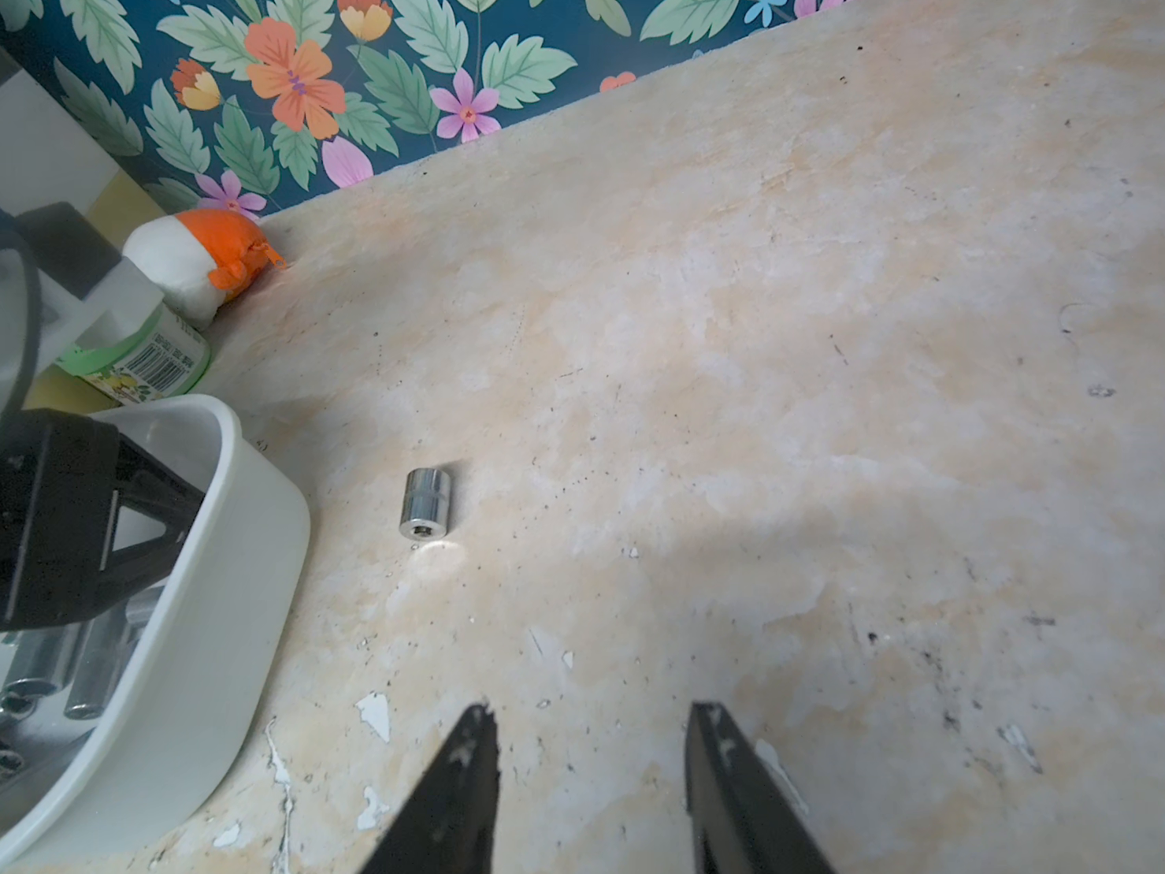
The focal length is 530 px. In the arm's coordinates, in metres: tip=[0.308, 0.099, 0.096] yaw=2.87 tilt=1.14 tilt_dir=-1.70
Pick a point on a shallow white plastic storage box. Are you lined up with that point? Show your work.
Shallow white plastic storage box: pixel (243, 559)
Going straight down, the gripper lands at: (664, 788)
Offset right in the picture ≈ -0.150 m
Offset up in the picture ≈ 0.069 m
Picture right, in the arm's axes = (cos(yaw), sin(yaw)) = (cos(2.87), sin(2.87)) = (-0.963, 0.268)
Picture up, in the arm's axes = (-sin(yaw), cos(yaw)) = (-0.268, -0.963)
Move = offset right × picture right + offset up × picture up = -0.150 × (-0.963, 0.268) + 0.069 × (-0.268, -0.963) = (0.126, -0.107) m
Goal = tip + move = (0.308, 0.099) + (0.126, -0.107) = (0.434, -0.008) m
Length of the move = √(0.126² + (-0.107)²) = 0.165 m
Lined up (within 0.02 m)? 0.165 ≥ 0.02, so no
